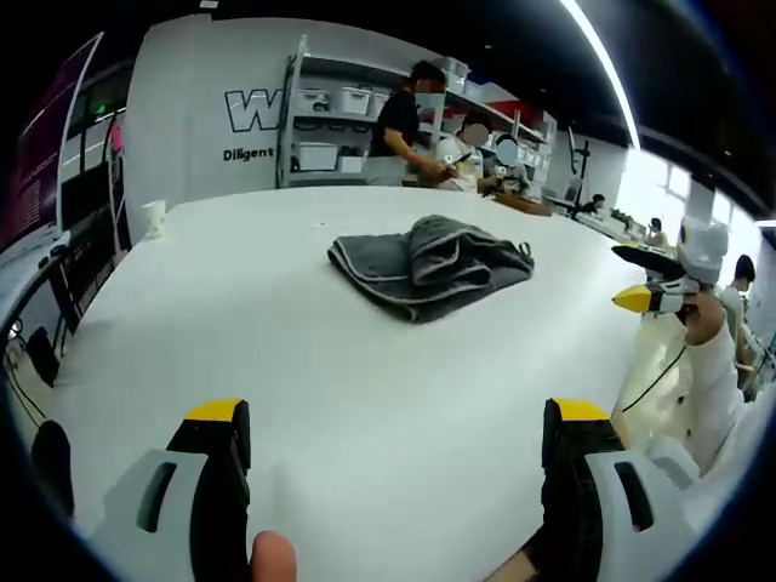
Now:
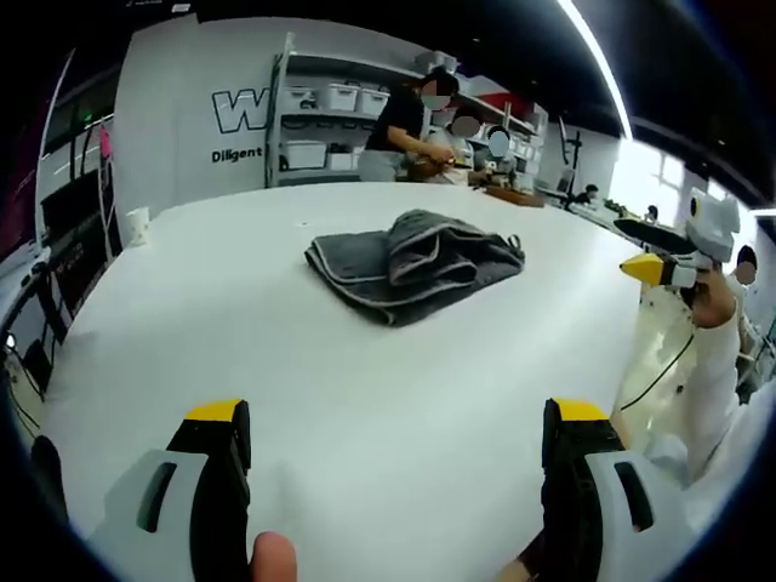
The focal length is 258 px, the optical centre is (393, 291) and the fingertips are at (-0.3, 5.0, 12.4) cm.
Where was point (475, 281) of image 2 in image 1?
[489, 284]
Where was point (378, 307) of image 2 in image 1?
[402, 304]
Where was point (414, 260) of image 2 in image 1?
[436, 261]
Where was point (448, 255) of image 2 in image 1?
[464, 258]
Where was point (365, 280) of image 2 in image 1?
[388, 279]
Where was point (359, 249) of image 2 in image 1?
[381, 250]
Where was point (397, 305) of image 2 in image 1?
[420, 303]
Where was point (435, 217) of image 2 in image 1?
[453, 223]
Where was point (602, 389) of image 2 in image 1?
[603, 390]
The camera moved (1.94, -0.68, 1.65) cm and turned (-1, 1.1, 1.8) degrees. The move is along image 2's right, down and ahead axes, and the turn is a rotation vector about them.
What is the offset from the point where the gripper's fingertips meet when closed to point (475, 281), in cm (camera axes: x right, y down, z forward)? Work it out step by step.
In image 1: (489, 284)
Lens distortion: small
With the camera's turn undone = (489, 284) rotated by (1, -1.1, -1.8) degrees = (483, 277)
Parallax in x = 483 − 475 = 8 px, too small to triangulate
Depth by eye ≈ 33.9 cm
Right of the camera ≈ 11.3 cm
Down from the camera ≈ -1.3 cm
From the fingertips = (right, down, depth) − fingertips = (11.3, -1.3, 33.9) − (-0.3, 5.0, 12.4) = (11.6, -6.3, 21.5) cm
Would the fingertips close on that exact spot? no
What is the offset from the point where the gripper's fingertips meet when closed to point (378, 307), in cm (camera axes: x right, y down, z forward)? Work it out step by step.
In image 1: (402, 304)
Lens distortion: small
With the camera's turn undone = (402, 304) rotated by (1, -1.1, -1.8) degrees = (397, 299)
Parallax in x = 397 − 378 = 19 px
Pixels from centre = 397 − 393 = 4 px
Depth = (focal length × move right − pixels from centre × move ahead) ÷ parallax = (258 × 1.94 − 4 × 1.65) ÷ 19 = (500.52 − 6.6) ÷ 19 = 493.92 ÷ 19 = 26.0 cm
Right of the camera = (x − centre x) × depth ÷ focal length = (378 − 393) × 26.0 ÷ 258 = -1.5 cm
Down from the camera = (y − centre y) × depth ÷ focal length = (307 − 291) × 26.0 ÷ 258 = 1.6 cm
From the fingertips = (right, down, depth) − fingertips = (-1.5, 1.6, 26.0) − (-0.3, 5.0, 12.4) = (-1.2, -3.4, 13.6) cm
Would the fingertips close on that exact spot? no
